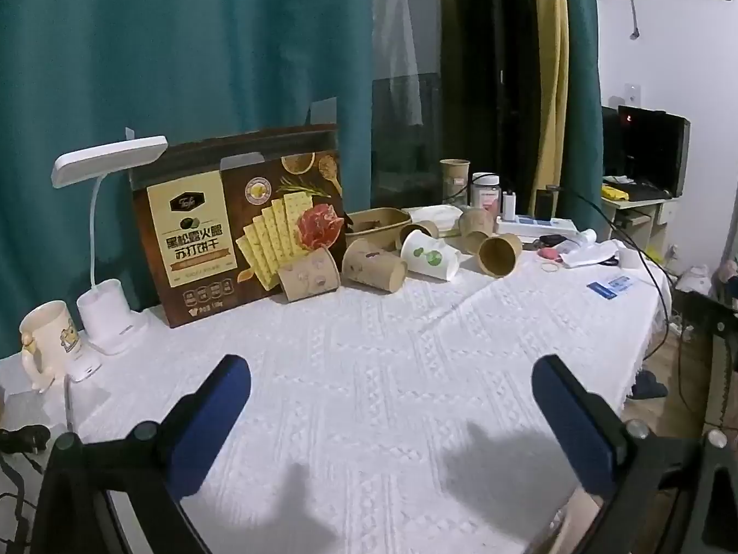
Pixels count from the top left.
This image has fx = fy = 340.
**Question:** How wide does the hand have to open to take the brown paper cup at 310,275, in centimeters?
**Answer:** 6.1

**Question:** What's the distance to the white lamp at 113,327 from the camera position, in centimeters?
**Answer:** 37.9

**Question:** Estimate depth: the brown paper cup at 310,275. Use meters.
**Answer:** 0.496

